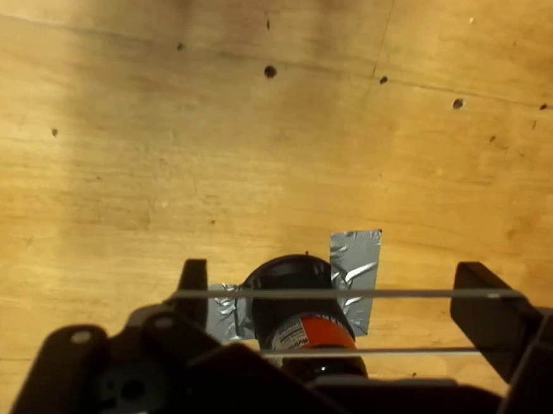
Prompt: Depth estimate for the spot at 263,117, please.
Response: I'd estimate 0.36 m.

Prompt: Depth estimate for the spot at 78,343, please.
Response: I'd estimate 0.10 m.

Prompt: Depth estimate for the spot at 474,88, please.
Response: I'd estimate 0.39 m.

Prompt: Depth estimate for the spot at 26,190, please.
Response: I'd estimate 0.36 m.

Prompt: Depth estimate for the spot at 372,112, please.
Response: I'd estimate 0.38 m.

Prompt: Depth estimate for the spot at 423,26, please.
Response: I'd estimate 0.36 m.

